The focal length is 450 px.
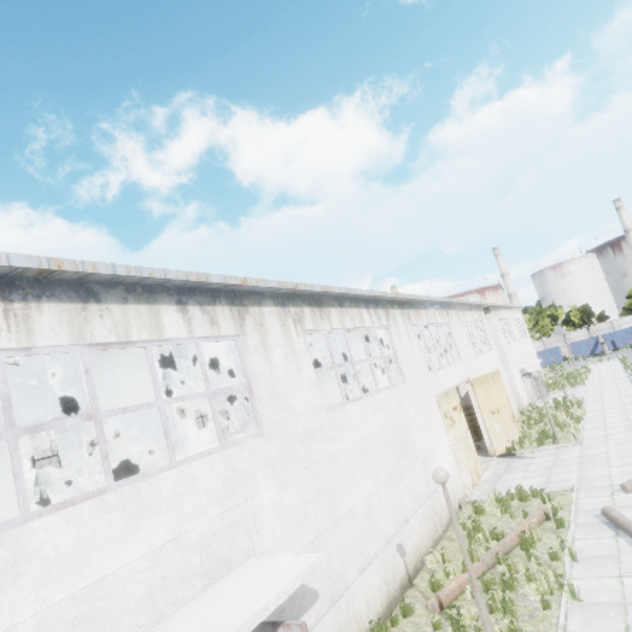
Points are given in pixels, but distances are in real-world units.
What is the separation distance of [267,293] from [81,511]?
6061 mm

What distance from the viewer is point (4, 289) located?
5.88 metres

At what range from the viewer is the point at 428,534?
44.3 feet

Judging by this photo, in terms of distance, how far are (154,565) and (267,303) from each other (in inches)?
228

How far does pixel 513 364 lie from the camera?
34.0 meters

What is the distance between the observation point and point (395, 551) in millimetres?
11668

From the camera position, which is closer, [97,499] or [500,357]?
[97,499]

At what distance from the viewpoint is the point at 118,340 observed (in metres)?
7.01

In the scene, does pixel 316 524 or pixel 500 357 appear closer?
pixel 316 524

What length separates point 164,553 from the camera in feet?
21.3

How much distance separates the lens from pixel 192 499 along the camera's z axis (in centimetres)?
718

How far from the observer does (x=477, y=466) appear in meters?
19.3

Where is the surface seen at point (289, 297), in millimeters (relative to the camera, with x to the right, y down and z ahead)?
(-676, -438, 11397)

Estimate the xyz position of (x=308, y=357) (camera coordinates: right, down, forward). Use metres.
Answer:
(-0.18, 1.05, 11.27)

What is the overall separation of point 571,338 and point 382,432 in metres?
63.8

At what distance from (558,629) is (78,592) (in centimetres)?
811

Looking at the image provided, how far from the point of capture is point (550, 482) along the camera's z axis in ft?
54.2

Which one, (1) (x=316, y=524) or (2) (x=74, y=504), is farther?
(1) (x=316, y=524)

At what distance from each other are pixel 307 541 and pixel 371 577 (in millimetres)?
2525

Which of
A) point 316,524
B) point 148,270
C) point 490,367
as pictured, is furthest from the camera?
point 490,367

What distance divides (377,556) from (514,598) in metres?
3.07

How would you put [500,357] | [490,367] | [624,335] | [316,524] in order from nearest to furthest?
[316,524]
[490,367]
[500,357]
[624,335]

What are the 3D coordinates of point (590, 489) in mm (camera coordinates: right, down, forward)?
(8948, 5688, 14755)
